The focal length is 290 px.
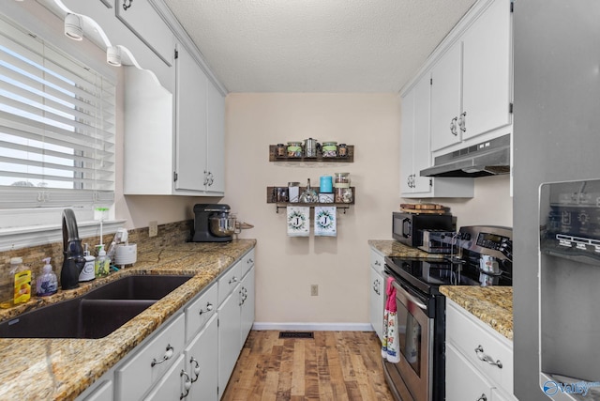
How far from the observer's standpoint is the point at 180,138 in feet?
6.25

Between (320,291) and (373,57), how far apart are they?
7.11 feet

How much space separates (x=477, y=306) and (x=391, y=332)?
767 millimetres

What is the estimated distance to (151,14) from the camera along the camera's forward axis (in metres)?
1.51

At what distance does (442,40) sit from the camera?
1976 mm

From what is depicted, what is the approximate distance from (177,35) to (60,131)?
2.98ft

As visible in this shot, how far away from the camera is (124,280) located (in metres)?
1.52

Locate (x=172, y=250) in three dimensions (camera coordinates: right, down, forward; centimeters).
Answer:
(-95, 37, 217)

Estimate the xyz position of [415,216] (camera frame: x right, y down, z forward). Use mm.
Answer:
(963, 133, 2420)

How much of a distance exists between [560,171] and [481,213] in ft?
6.19

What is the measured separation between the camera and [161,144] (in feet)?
5.95

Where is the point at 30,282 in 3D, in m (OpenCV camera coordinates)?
(-1.05, 0.32, 1.13)

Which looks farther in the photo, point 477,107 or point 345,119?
point 345,119

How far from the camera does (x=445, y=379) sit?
1.35m

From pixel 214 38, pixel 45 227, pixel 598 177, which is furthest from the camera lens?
pixel 214 38

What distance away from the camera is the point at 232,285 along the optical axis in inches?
81.0

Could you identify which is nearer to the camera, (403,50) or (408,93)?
(403,50)

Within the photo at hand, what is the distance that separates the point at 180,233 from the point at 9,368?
6.29 ft

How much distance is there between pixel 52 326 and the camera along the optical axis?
1.12 m

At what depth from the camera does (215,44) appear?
205 cm

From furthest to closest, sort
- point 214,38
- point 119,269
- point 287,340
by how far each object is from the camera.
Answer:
point 287,340 → point 214,38 → point 119,269

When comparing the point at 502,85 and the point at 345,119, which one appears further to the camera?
the point at 345,119

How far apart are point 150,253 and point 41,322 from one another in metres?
0.98
